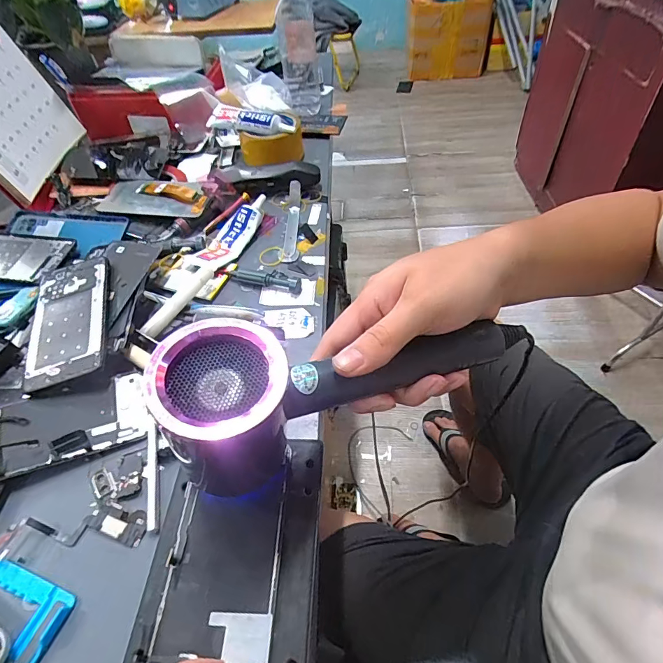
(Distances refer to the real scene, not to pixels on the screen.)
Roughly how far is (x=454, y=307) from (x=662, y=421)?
44.58 inches

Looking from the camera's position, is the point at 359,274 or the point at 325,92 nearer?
the point at 325,92

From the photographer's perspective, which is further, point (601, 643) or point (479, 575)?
point (479, 575)

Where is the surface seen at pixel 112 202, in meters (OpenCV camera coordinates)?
(-0.298, -0.175, 0.560)

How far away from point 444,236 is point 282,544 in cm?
151.2

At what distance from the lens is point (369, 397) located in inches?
10.76

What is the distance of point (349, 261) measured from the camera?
5.103 ft

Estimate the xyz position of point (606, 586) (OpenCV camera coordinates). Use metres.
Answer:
(0.202, 0.187, 0.303)

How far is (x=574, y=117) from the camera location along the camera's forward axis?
1.319 meters

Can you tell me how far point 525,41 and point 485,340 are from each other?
2651 millimetres

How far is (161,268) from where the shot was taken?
0.492 m

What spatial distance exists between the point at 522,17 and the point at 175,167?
8.131 feet

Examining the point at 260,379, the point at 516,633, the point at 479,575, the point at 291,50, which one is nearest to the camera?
the point at 260,379

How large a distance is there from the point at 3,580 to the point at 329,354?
27.6 cm

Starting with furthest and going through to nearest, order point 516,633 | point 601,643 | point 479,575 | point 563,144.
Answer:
point 563,144
point 479,575
point 516,633
point 601,643

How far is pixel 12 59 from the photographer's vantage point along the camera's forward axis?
1.845ft

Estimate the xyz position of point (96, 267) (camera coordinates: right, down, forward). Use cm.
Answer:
(-24.8, -6.8, 43.6)

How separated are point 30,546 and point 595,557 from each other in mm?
433

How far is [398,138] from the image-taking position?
84.83 inches

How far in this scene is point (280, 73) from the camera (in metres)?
0.737

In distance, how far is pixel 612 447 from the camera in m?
0.516

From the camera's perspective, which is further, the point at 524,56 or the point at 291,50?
the point at 524,56

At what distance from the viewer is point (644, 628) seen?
25.0 centimetres
